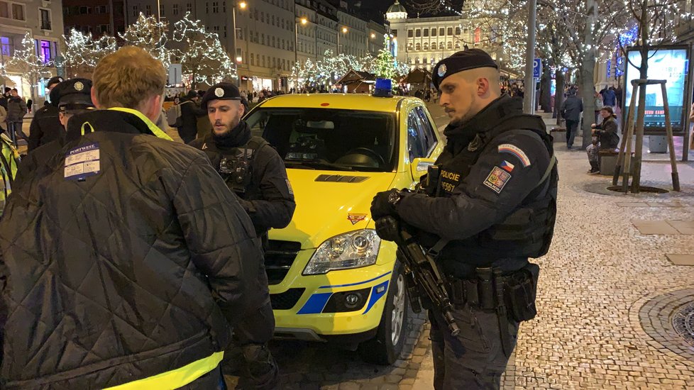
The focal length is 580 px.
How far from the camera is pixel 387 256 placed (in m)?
4.04

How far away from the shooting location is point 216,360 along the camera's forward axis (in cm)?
209

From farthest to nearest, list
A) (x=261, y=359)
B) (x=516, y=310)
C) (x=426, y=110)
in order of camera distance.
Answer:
(x=426, y=110) > (x=261, y=359) > (x=516, y=310)

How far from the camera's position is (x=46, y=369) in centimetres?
179

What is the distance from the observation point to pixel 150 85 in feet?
6.77

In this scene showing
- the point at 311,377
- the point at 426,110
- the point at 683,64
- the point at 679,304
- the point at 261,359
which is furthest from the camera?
the point at 683,64

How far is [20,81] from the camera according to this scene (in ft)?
150

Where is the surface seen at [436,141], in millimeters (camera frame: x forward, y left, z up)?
(6742, -1043, 628)

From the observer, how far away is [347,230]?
3.94 meters

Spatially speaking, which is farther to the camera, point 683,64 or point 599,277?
point 683,64

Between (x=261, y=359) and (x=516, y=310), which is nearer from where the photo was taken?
(x=516, y=310)

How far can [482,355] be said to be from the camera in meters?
2.58

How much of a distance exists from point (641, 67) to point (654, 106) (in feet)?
14.0

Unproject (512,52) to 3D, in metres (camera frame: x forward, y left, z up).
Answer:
(38.91, -11.20, 9.62)

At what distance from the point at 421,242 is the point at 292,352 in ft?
7.60

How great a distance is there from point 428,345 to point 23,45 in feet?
178

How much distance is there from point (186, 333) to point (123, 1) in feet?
286

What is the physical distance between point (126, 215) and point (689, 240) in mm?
7327

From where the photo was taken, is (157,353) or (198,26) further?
(198,26)

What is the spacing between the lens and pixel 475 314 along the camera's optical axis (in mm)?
2609

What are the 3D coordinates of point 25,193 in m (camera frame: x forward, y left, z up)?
(1.89, 1.05, 0.00)

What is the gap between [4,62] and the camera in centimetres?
4353

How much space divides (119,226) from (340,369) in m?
2.81
